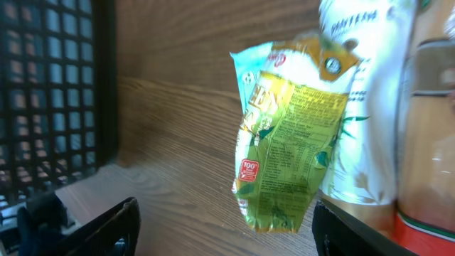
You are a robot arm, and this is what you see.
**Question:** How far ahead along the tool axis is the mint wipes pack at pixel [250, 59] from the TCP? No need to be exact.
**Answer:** In the gripper's forward direction, the gap from the tips to the mint wipes pack at pixel [250, 59] measures 6 in.

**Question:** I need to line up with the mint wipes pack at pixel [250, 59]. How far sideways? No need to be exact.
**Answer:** The arm's lateral step to align the jaws with the mint wipes pack at pixel [250, 59] is 1 in right.

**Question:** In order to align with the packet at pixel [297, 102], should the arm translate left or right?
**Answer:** To line up with the packet at pixel [297, 102], the gripper must shift right.

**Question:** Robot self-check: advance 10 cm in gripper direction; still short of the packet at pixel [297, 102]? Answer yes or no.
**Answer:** no

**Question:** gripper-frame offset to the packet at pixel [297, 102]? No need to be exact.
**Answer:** The hand-frame displacement from the fingertips to the packet at pixel [297, 102] is 2 in right, 1 in up and 2 in forward.

